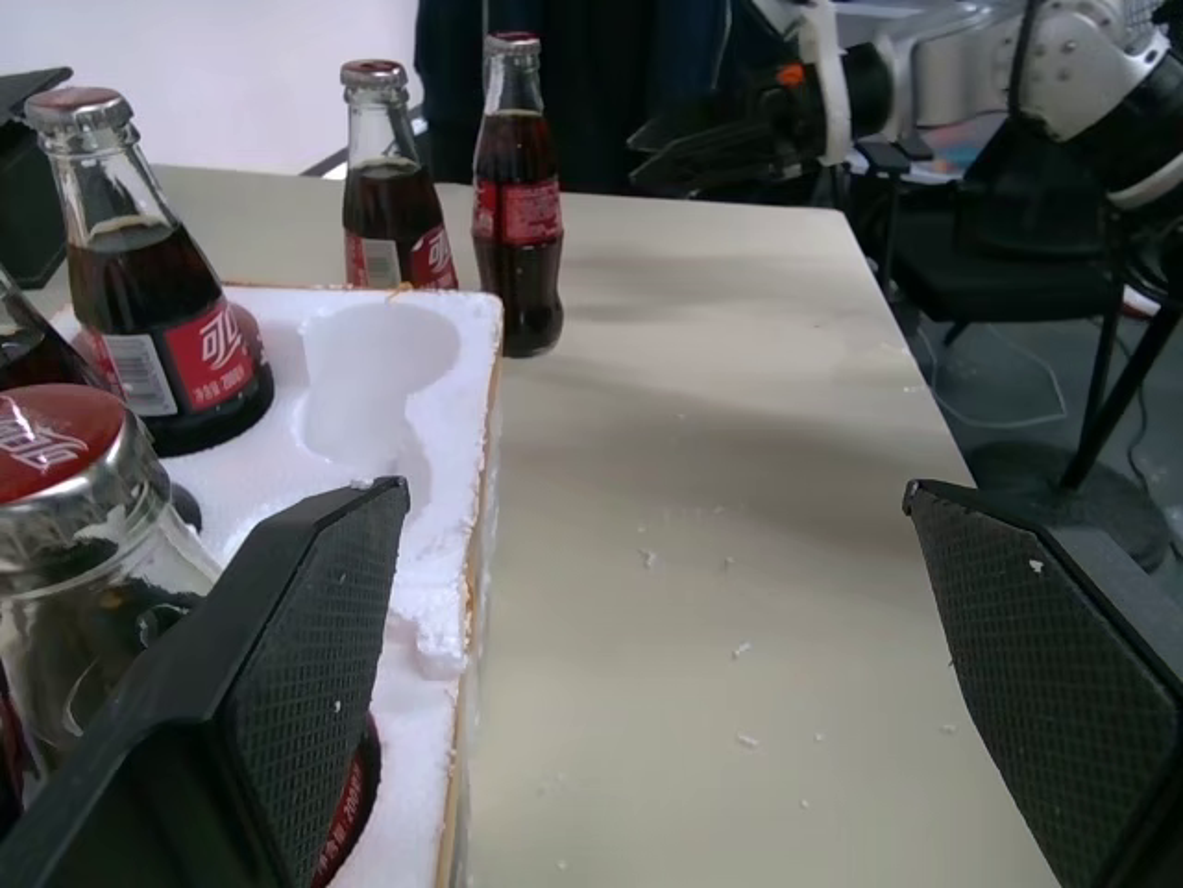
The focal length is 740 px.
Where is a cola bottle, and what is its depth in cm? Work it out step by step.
Location: (514, 171)
Opposite edges: (475, 194), (559, 194)
Size in pixels = 559 - 475 = 84 px
Actual size ~ 4.6 cm
Depth = focal length * actual size / size in pixels = 740 * 4.6 / 84 = 40.5 cm
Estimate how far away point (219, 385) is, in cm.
26.6
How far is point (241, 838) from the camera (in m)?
0.060
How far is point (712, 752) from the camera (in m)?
0.254
